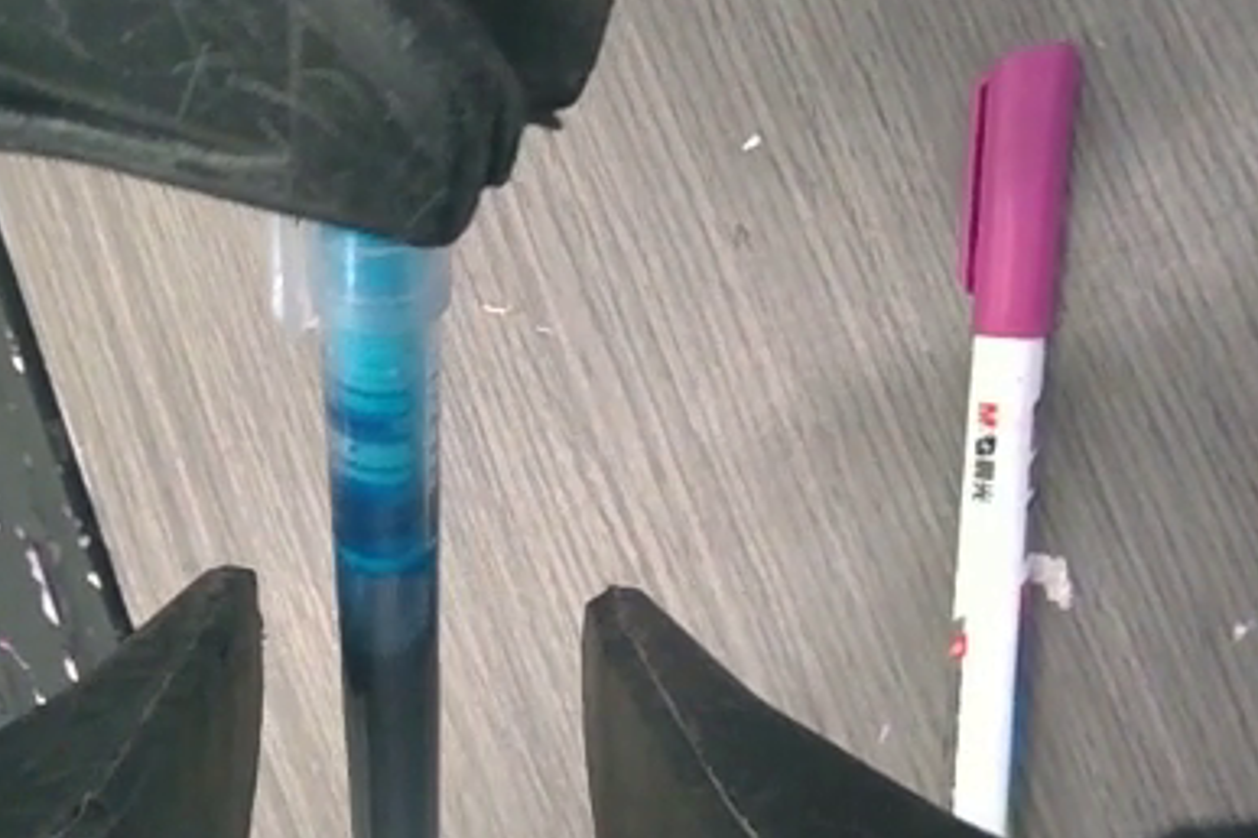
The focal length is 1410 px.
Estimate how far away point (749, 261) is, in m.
0.234
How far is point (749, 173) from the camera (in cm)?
23.2
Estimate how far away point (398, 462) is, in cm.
11.4
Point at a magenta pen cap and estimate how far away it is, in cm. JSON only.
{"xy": [1032, 89], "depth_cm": 19.9}
